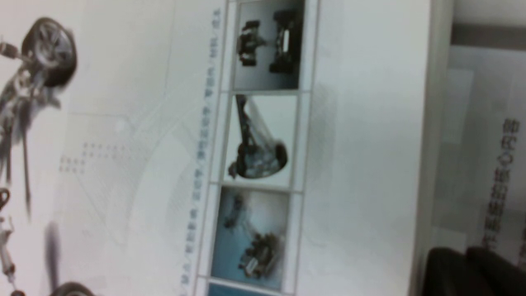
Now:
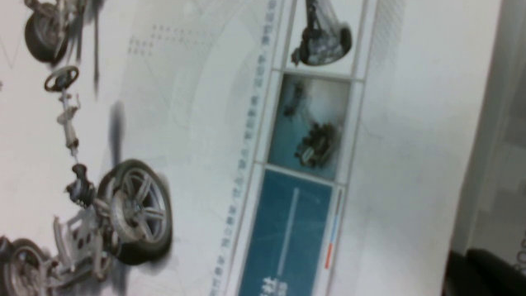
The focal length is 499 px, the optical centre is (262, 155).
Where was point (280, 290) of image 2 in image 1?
out of view
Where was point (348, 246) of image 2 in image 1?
out of view
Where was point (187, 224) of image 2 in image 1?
out of view
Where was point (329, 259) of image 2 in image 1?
out of view
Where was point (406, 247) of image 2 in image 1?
out of view
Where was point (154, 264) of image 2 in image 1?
out of view
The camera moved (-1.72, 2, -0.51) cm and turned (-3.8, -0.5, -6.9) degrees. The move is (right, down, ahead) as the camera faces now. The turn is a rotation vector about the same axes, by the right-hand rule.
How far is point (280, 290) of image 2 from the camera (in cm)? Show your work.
Match in image 1: out of view, so can't triangulate
Estimated depth ≈ 12.4 cm
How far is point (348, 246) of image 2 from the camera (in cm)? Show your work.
Match in image 1: out of view, so can't triangulate
Estimated depth ≈ 11.5 cm
